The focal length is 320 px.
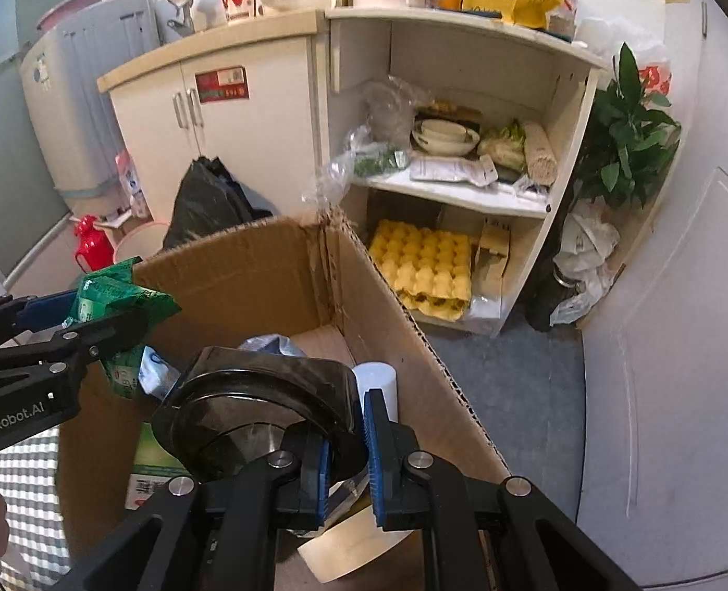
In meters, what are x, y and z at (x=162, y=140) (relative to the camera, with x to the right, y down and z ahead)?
(-0.543, -0.437, 0.681)

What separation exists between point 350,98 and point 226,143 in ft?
0.997

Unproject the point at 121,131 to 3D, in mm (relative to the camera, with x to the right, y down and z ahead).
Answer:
(-732, -522, 685)

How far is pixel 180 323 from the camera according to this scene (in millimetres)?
263

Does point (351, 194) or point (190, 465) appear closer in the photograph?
point (190, 465)

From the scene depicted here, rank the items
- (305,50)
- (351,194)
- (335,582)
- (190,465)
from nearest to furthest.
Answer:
(190,465), (335,582), (305,50), (351,194)

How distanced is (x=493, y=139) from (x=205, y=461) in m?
0.805

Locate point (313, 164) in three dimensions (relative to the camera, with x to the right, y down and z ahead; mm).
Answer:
(-103, -275, 631)

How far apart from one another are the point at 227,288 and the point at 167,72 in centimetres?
68.6

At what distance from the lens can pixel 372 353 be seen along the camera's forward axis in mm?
262

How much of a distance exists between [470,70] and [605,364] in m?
0.894

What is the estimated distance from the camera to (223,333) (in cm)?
29.5

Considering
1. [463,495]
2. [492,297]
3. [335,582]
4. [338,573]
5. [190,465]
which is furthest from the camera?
[492,297]

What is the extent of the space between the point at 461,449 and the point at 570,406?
86.3 cm

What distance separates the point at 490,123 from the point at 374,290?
0.780 m

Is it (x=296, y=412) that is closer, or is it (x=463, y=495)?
(x=463, y=495)

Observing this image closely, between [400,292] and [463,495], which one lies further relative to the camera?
[400,292]

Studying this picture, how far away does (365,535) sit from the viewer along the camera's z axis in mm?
147

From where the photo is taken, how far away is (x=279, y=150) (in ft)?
2.062

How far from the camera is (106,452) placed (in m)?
0.152

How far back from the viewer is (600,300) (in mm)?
829

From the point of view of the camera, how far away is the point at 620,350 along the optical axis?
647 millimetres

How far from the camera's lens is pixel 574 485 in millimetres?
609
